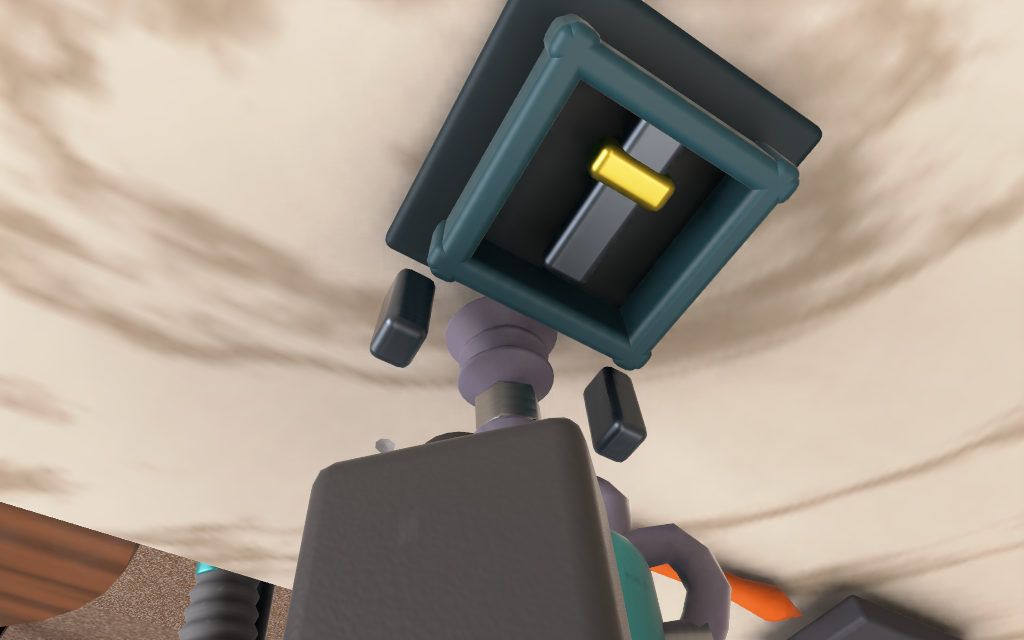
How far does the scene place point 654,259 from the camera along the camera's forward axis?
131mm

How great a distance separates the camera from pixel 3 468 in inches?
6.77

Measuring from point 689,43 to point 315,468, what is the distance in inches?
5.65

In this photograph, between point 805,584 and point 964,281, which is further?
point 805,584

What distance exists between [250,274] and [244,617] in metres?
0.802

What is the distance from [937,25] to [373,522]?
0.133m

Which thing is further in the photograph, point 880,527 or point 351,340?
point 880,527

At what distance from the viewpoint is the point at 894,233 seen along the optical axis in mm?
139

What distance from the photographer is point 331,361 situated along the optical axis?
0.507 ft

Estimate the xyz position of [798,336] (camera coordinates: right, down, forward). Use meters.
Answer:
(0.072, 0.004, 0.153)

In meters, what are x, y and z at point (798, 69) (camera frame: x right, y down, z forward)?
(0.056, -0.049, 0.119)

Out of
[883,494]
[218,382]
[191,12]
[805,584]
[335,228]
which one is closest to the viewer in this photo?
[191,12]

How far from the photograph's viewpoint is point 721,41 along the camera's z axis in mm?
116

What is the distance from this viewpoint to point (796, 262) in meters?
0.142

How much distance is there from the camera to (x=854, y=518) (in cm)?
19.1

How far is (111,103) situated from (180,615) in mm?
2061

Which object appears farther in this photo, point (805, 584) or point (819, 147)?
point (805, 584)

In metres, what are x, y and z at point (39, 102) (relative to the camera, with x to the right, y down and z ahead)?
(-0.093, -0.043, 0.120)

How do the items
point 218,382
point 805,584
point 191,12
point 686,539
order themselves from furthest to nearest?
1. point 805,584
2. point 218,382
3. point 191,12
4. point 686,539

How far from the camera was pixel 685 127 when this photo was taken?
0.325 feet

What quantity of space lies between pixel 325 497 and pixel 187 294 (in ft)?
0.324

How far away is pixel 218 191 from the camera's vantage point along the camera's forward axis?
0.130 metres

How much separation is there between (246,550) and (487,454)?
163 millimetres
